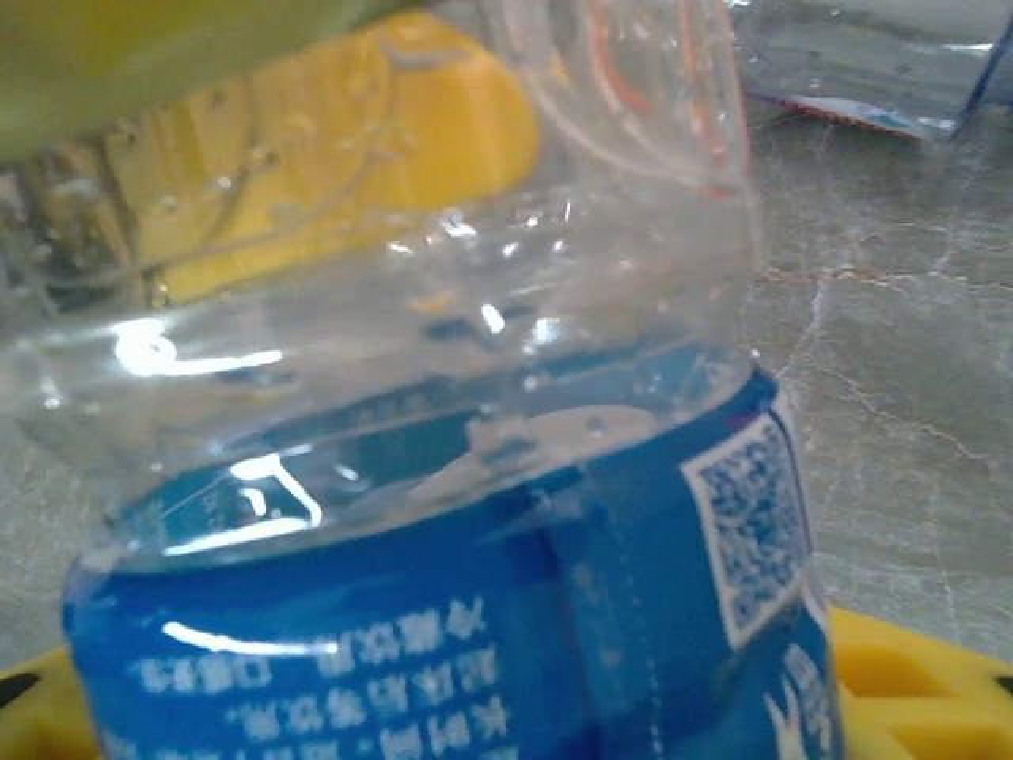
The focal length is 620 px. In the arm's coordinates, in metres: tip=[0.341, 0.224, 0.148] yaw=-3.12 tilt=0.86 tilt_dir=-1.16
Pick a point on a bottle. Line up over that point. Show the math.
Bottle: pixel (909, 70)
Where the gripper would land: (670, 593)
Gap right in the image ≈ 0.100 m
Gap up in the image ≈ 0.175 m
Image right, in the arm's axes = (cos(yaw), sin(yaw)) = (cos(-3.12), sin(-3.12)) = (-1.000, -0.022)
Image up, in the arm's axes = (-sin(yaw), cos(yaw)) = (0.022, -1.000)
Move = gap right × image right + gap up × image up = 0.100 × (-1.000, -0.022) + 0.175 × (0.022, -1.000) = (-0.096, -0.177) m
Target = tip + move = (0.341, 0.224) + (-0.096, -0.177) = (0.245, 0.047) m
Length of the move = √((-0.096)² + (-0.177)²) = 0.201 m
Lined up already (within 0.02 m)? 0.201 ≥ 0.02, so no
